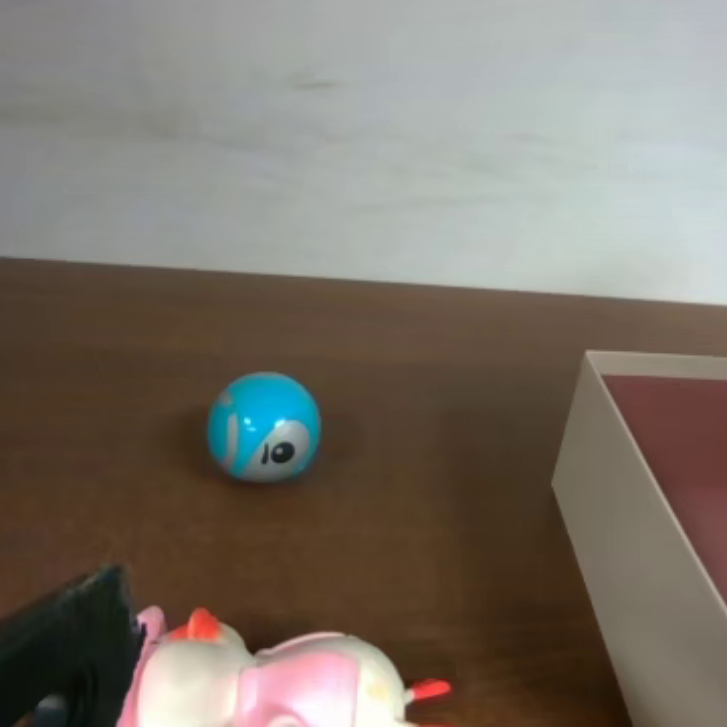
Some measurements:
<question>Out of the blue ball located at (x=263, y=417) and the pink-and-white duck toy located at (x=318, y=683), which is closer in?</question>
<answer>the pink-and-white duck toy</answer>
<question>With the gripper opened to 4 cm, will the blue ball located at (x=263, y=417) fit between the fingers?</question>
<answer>no</answer>
